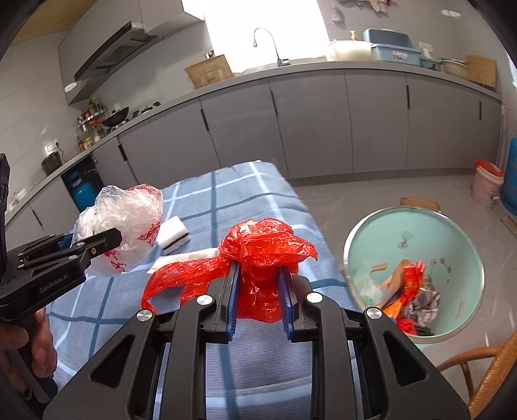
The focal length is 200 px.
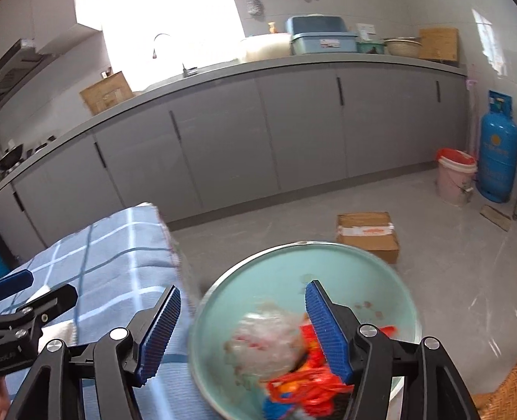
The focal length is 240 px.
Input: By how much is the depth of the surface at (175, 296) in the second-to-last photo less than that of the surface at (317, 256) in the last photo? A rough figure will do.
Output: 6 cm
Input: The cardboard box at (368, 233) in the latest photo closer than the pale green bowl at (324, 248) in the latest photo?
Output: no
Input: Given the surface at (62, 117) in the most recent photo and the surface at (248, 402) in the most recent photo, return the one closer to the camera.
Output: the surface at (248, 402) in the most recent photo
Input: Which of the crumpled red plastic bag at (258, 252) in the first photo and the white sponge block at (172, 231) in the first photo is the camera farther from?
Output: the white sponge block
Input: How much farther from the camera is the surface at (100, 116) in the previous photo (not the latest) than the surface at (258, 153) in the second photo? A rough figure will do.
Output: 45 cm
